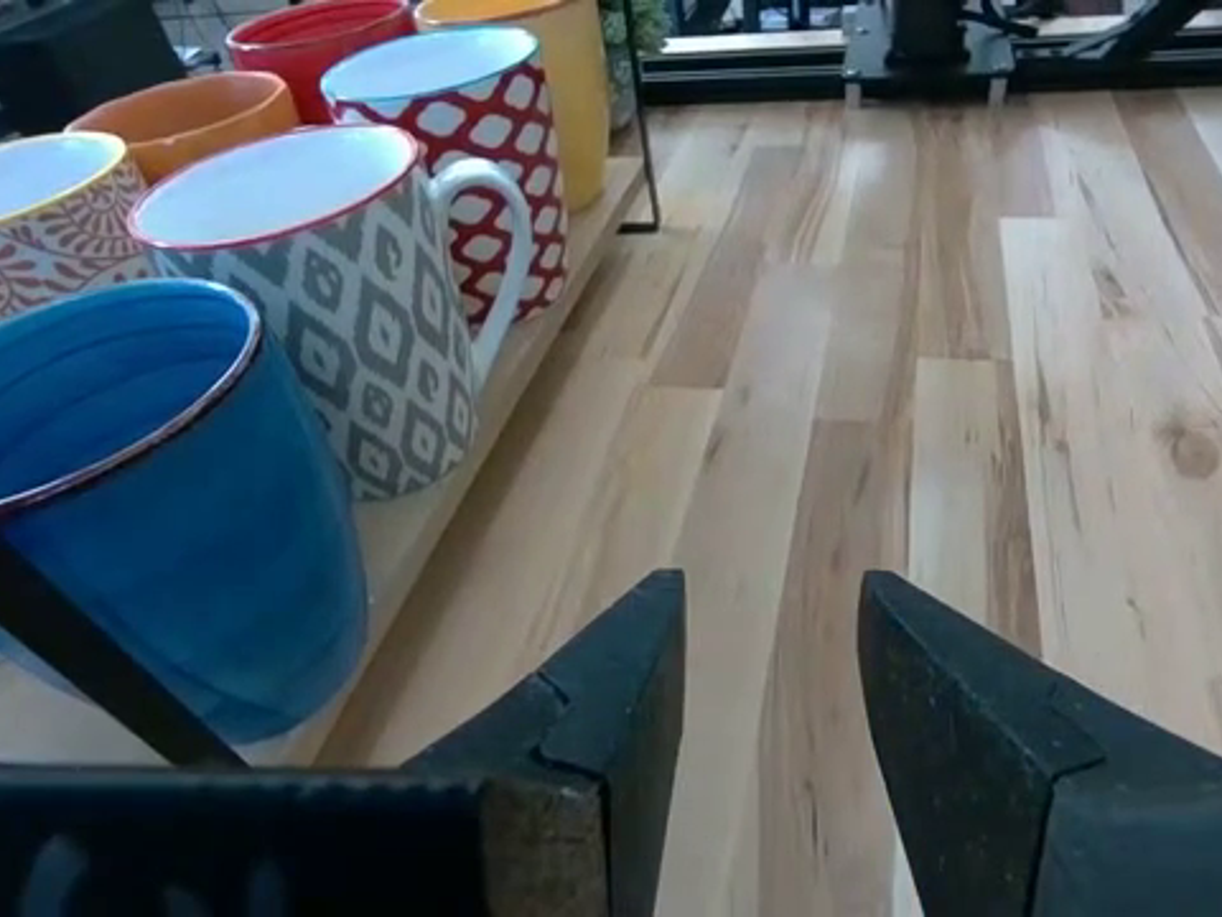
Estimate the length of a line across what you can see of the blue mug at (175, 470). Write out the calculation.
Actual size ≈ 6.4 cm
Opposite edges: (63, 593), (281, 354)
Apparent size = √((281 − 63)² + (593 − 354)²) = 323 px
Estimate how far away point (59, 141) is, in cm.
29.3
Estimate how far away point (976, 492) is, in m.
0.324
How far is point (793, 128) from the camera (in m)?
0.620
